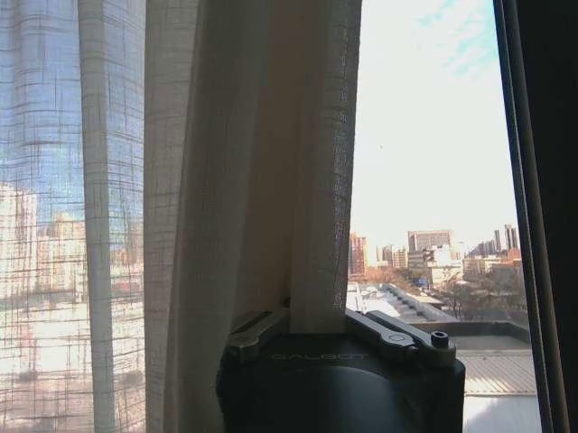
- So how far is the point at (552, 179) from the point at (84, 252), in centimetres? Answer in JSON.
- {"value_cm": 51.1}
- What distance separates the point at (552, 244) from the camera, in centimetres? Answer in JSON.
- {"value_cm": 37.5}
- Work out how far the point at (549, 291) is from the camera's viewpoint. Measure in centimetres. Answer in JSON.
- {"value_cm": 37.1}
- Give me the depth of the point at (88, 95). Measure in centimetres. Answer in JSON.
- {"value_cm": 40.0}
